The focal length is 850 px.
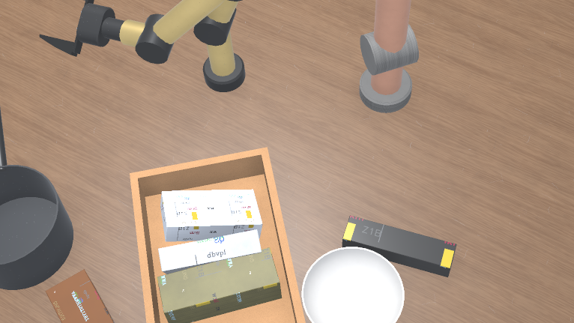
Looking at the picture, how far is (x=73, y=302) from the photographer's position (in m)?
1.44

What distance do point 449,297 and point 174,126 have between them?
63.6 cm

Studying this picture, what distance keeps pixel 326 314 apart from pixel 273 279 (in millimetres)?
118

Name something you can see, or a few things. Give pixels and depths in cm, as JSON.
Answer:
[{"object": "bowl", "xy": [353, 294], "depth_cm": 149.8}, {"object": "box", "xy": [219, 288], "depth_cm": 144.0}, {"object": "pot", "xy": [9, 219], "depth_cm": 160.8}]

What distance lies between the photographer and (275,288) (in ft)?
4.79

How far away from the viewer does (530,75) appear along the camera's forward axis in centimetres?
173.2

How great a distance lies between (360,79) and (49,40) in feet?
2.09

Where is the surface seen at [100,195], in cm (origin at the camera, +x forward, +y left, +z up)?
(163.1, 35.9, -6.7)

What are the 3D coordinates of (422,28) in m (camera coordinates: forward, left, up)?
(1.808, -0.288, 0.283)

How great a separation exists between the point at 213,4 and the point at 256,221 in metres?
0.40

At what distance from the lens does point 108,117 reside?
1.73 m

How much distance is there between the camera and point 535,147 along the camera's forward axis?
5.391 ft

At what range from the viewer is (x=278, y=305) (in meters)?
1.50

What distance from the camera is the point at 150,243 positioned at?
1.56 metres

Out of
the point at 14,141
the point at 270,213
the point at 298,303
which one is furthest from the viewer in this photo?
the point at 14,141

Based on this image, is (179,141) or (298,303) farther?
(179,141)

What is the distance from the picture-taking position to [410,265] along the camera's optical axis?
1.52 m

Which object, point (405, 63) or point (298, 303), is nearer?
point (298, 303)
